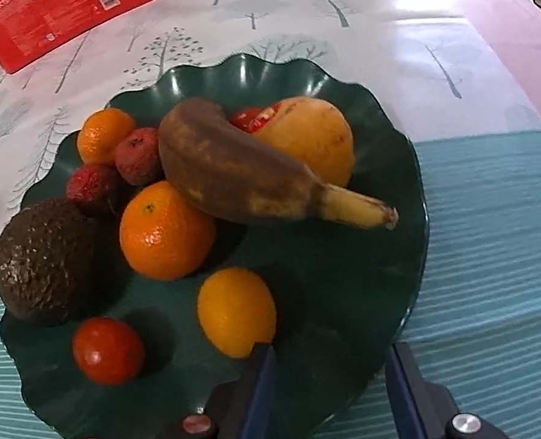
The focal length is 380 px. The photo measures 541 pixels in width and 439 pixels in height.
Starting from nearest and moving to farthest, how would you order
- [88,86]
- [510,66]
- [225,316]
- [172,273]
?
1. [225,316]
2. [172,273]
3. [510,66]
4. [88,86]

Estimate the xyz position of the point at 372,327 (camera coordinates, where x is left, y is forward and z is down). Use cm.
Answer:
(-3.8, 13.0, 4.0)

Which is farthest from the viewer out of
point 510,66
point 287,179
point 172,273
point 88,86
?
point 88,86

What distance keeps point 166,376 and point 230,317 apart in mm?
50

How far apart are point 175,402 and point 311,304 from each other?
0.242ft

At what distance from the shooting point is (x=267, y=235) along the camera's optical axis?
17.7 centimetres

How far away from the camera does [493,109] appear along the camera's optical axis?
0.669ft

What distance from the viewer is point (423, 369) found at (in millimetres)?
136

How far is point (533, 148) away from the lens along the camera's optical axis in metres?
0.18

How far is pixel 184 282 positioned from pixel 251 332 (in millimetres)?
54

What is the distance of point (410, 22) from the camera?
10.70 inches

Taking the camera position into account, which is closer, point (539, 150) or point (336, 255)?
point (336, 255)

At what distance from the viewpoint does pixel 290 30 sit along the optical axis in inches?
11.47

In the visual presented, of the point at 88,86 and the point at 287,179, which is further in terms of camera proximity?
the point at 88,86

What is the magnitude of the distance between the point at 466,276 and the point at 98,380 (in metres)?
0.17

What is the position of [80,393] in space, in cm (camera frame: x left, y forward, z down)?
(9.4, 14.7, 7.9)

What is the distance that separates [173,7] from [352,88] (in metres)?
0.31

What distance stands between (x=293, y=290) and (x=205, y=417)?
8.7 centimetres

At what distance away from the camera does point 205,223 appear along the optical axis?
159 millimetres

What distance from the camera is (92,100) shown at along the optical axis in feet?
1.00

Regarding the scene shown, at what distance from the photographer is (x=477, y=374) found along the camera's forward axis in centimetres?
12.9

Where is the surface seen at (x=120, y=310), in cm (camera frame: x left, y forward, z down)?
(7.7, 17.5, 4.4)
